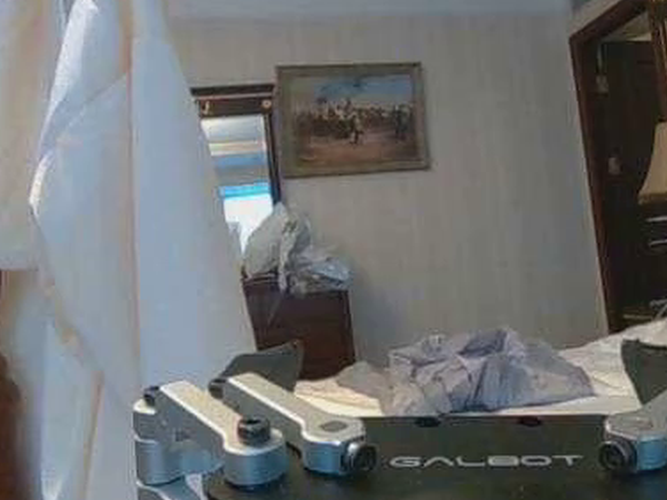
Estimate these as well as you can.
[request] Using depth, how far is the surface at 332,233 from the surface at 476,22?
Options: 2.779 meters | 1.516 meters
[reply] 1.516 meters
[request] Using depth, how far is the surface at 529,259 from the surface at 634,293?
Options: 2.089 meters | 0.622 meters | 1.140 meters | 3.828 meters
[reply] 0.622 meters
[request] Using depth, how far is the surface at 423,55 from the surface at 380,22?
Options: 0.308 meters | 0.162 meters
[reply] 0.308 meters
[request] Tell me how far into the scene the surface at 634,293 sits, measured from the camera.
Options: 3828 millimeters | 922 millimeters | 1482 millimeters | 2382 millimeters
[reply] 3828 millimeters
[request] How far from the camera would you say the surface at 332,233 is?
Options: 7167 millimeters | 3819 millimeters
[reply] 3819 millimeters
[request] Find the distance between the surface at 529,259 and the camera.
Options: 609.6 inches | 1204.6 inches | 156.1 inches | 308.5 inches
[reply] 156.1 inches
